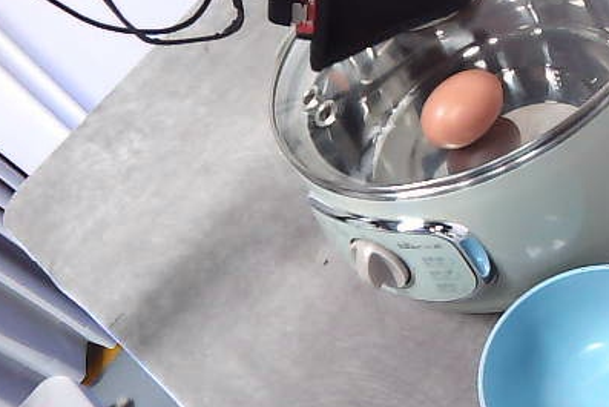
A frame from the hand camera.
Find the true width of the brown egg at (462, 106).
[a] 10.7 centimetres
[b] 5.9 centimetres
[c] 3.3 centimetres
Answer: b
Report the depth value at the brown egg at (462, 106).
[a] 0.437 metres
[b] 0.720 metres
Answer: a
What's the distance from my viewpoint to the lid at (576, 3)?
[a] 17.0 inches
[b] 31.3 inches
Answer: a
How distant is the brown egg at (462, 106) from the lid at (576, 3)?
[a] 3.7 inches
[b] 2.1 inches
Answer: a
